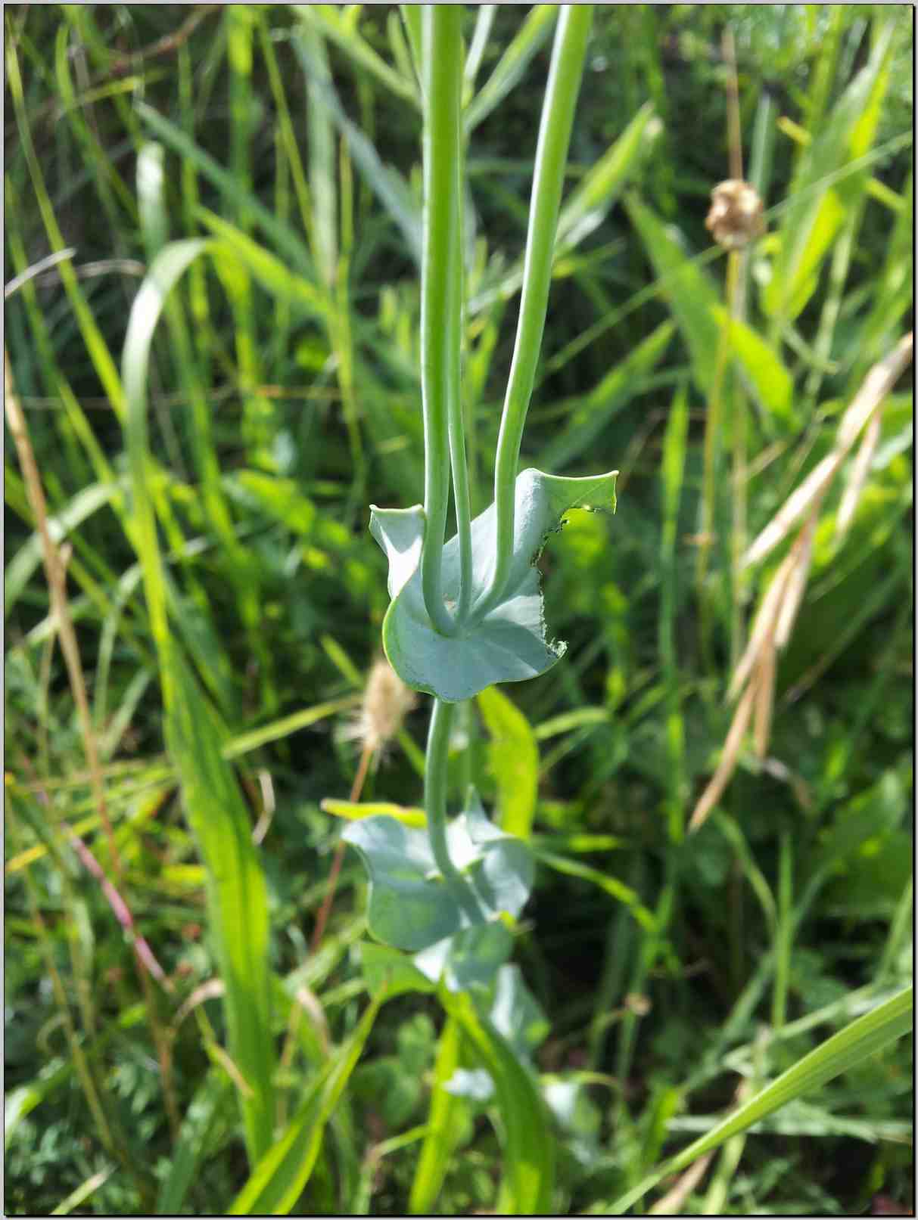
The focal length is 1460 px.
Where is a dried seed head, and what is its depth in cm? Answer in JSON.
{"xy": [384, 706], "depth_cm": 32.2}
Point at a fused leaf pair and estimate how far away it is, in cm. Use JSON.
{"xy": [514, 606], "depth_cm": 22.7}
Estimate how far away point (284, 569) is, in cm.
42.9
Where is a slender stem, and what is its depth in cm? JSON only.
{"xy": [441, 284], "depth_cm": 19.9}
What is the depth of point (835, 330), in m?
0.453
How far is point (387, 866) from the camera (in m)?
0.263
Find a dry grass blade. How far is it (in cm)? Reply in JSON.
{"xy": [725, 760], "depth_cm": 34.1}
